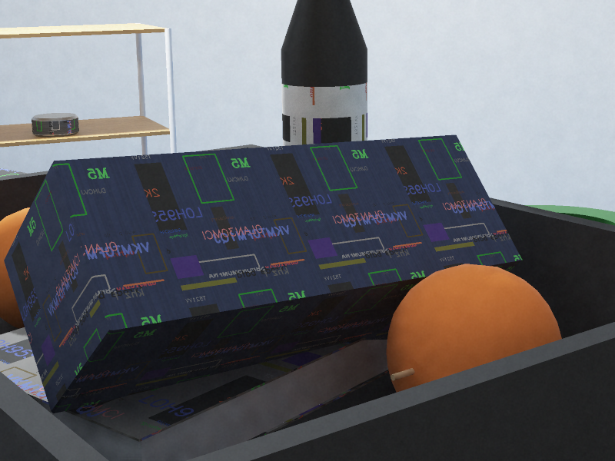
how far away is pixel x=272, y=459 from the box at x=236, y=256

14.1 cm

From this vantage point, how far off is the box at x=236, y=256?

39.2 cm

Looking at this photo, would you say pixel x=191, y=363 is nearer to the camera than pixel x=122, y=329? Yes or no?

no

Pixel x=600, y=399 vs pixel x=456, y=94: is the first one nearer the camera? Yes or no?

yes

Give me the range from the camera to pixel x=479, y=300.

39.7 cm

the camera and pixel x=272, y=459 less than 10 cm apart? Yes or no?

no

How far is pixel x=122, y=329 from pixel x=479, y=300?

13.6 cm

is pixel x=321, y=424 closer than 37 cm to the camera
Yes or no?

yes

